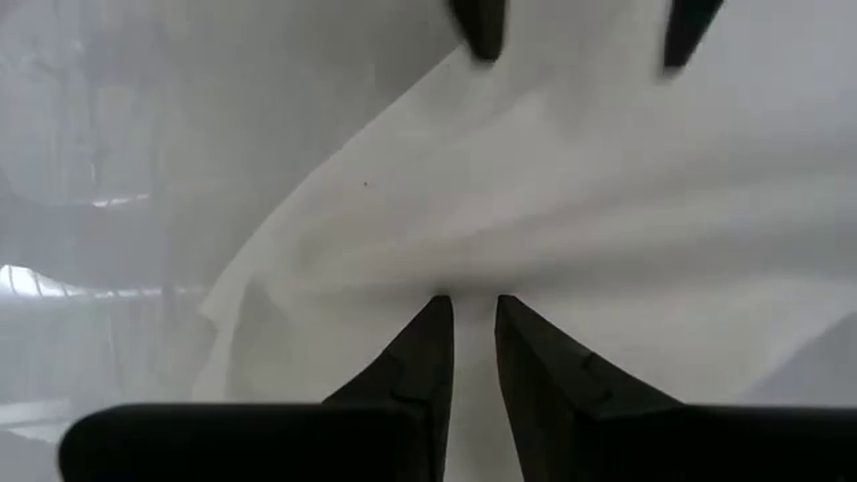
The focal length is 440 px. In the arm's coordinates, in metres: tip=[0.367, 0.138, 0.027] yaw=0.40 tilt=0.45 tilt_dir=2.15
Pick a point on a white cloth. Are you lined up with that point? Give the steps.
White cloth: at (472, 279)
Where the gripper would land: (473, 311)
Gap right in the image ≈ -0.001 m
Gap up in the image ≈ 0.010 m
Image right, in the arm's axes = (cos(yaw), sin(yaw)) = (cos(0.40), sin(0.40)) = (0.921, 0.389)
Image up, in the arm's axes = (-sin(yaw), cos(yaw)) = (-0.389, 0.921)
Move = gap right × image right + gap up × image up = -0.001 × (0.921, 0.389) + 0.010 × (-0.389, 0.921) = (-0.005, 0.009) m
Goal = tip + move = (0.367, 0.138) + (-0.005, 0.009) = (0.362, 0.147) m
Length of the move = √((-0.005)² + 0.009²) = 0.010 m
Lined up (within 0.02 m)? 0.010 < 0.02, so yes
